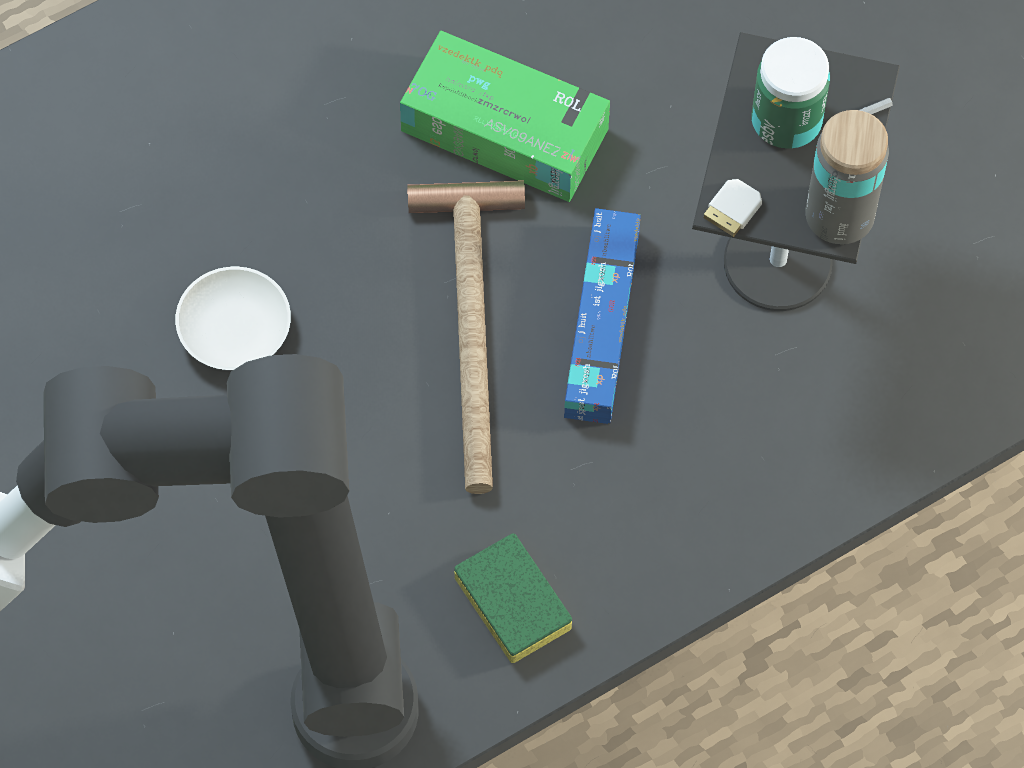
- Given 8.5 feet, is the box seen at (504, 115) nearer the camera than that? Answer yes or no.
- no
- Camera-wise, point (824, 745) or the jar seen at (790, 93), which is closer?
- the jar seen at (790, 93)
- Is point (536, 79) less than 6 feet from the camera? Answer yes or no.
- no
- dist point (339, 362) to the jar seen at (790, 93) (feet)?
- 1.7 feet
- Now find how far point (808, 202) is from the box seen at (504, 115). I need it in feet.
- 1.3 feet
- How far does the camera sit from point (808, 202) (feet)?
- 10.0 feet
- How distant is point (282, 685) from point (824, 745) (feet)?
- 3.1 feet
